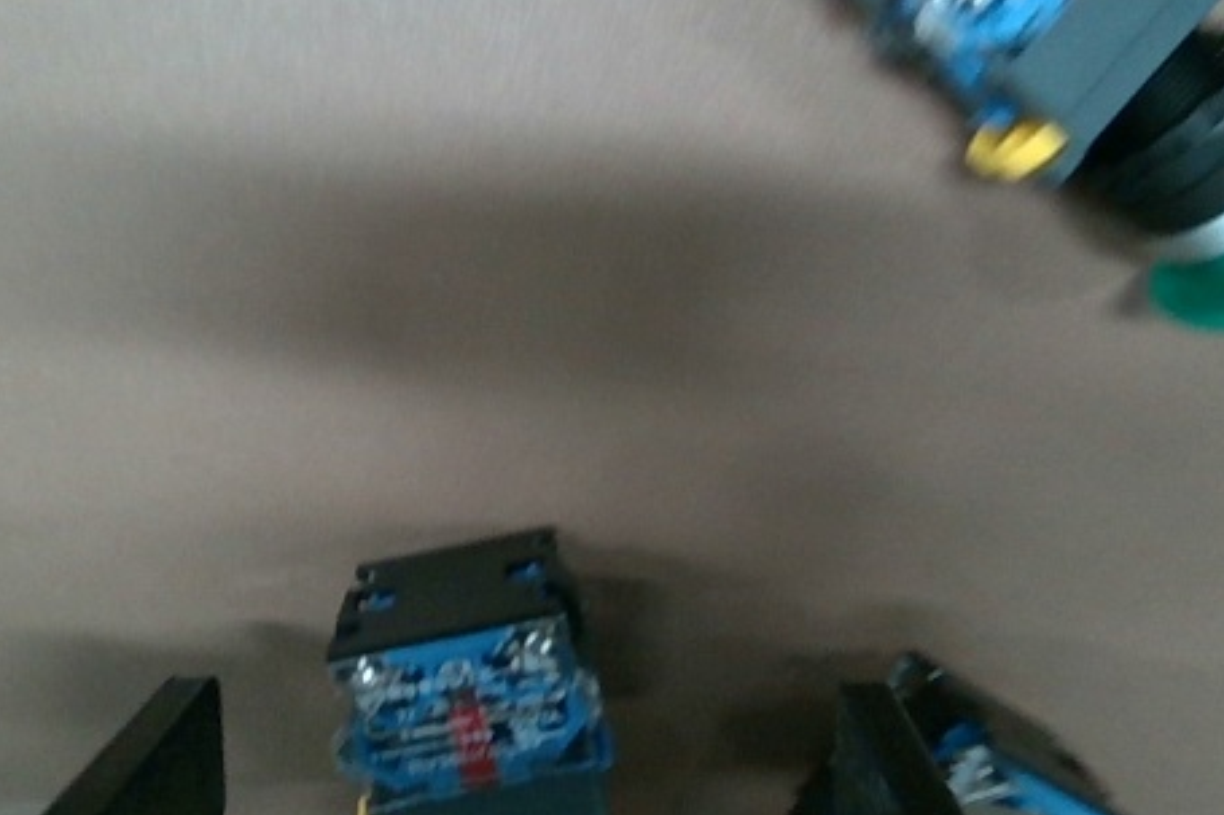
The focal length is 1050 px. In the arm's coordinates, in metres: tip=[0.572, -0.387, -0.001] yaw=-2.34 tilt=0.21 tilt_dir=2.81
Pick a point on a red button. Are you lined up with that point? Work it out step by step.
Red button: at (469, 746)
Going straight down, the gripper lands at: (532, 704)
Error right in the picture ≈ -0.008 m
Error up in the picture ≈ 0.006 m, ignoring height (the point only appears below the landing spot because of the viewpoint)
Picture right, in the arm's axes = (cos(yaw), sin(yaw)) = (cos(-2.34), sin(-2.34)) = (-0.696, -0.718)
Picture up, in the arm's axes = (-sin(yaw), cos(yaw)) = (0.718, -0.696)
Move = error right × picture right + error up × picture up = -0.008 × (-0.696, -0.718) + 0.006 × (0.718, -0.696) = (0.010, 0.002) m
New position = tip + move = (0.572, -0.387) + (0.010, 0.002) = (0.582, -0.385) m
Length of the move = √(0.010² + 0.002²) = 0.010 m
Lined up (within 0.02 m)? 0.010 < 0.02, so yes
